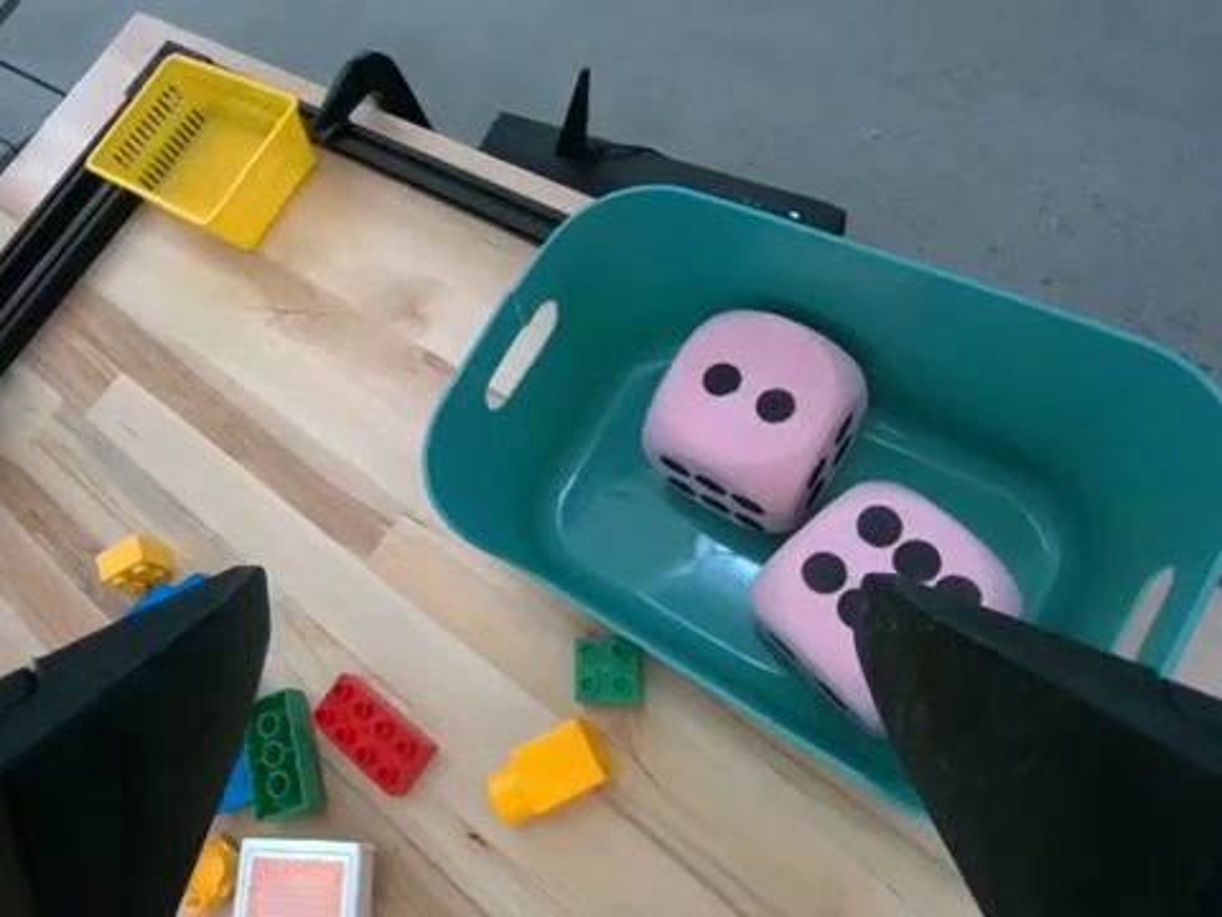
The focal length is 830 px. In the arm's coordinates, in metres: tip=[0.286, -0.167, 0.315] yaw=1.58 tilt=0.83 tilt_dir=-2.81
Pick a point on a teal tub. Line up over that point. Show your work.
Teal tub: pixel (1052, 424)
Spot straight below the gripper: (731, 764)
Gap right in the picture: about 0.151 m
Gap up in the picture: about 0.130 m
Picture right, in the arm's axes = (cos(yaw), sin(yaw)) = (cos(1.58), sin(1.58)) = (-0.009, 1.000)
Picture up, in the arm's axes = (-sin(yaw), cos(yaw)) = (-1.000, -0.009)
Move = gap right * picture right + gap up * picture up = 0.151 * (-0.009, 1.000) + 0.130 * (-1.000, -0.009) = (-0.131, 0.150) m
Goal = tip + move = (0.286, -0.167) + (-0.131, 0.150) = (0.155, -0.017) m
Distance to move = sqrt((-0.131)^2 + 0.150^2) = 0.199 m
Already lined up (within 0.02 m)? 0.199 >= 0.02, so no
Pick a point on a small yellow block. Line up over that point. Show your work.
Small yellow block: pixel (553, 773)
Spot straight below the gripper: (731, 764)
Gap right in the picture: about -0.079 m
Gap up in the picture: about -0.004 m
Picture right, in the arm's axes = (cos(yaw), sin(yaw)) = (cos(1.58), sin(1.58)) = (-0.009, 1.000)
Picture up, in the arm's axes = (-sin(yaw), cos(yaw)) = (-1.000, -0.009)
Move = gap right * picture right + gap up * picture up = -0.079 * (-0.009, 1.000) + (-0.004) * (-1.000, -0.009) = (0.005, -0.079) m
Goal = tip + move = (0.286, -0.167) + (0.005, -0.079) = (0.291, -0.246) m
Distance to move = sqrt(0.005^2 + (-0.079)^2) = 0.079 m
Already lined up (within 0.02 m)? 0.079 >= 0.02, so no
